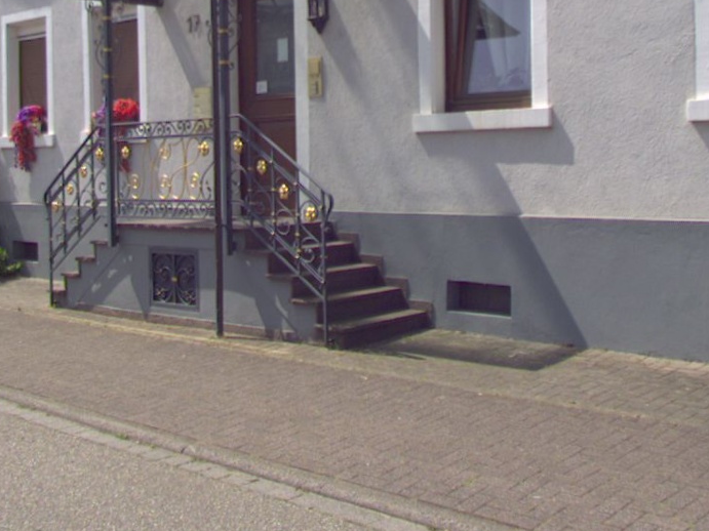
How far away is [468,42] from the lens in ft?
27.5

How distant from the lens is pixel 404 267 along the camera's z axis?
841 centimetres

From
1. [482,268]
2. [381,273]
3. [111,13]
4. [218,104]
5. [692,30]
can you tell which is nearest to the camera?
[692,30]

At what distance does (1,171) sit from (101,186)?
7.18ft

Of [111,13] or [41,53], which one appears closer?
[111,13]

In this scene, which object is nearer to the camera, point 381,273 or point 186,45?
point 381,273

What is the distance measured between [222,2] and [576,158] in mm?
4081

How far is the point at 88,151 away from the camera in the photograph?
9383 millimetres

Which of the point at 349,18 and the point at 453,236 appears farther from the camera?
the point at 349,18

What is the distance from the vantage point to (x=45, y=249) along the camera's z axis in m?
12.0

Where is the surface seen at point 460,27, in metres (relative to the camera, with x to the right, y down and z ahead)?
(0.87, -1.91, 8.36)

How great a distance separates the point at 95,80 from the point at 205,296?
394 cm

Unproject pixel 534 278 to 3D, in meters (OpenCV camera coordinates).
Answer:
(1.30, 0.08, 7.62)

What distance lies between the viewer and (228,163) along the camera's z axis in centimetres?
818

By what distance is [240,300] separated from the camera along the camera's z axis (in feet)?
27.2

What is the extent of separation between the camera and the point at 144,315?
9171 mm

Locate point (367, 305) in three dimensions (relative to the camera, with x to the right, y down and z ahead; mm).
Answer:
(96, 306, 8148)

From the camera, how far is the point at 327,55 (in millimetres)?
8875

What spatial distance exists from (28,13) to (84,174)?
2.24m

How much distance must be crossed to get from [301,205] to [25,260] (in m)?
5.12

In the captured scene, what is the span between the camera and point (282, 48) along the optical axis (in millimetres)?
10495

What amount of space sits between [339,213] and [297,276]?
647 millimetres

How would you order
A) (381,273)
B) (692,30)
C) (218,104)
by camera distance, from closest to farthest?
(692,30)
(381,273)
(218,104)
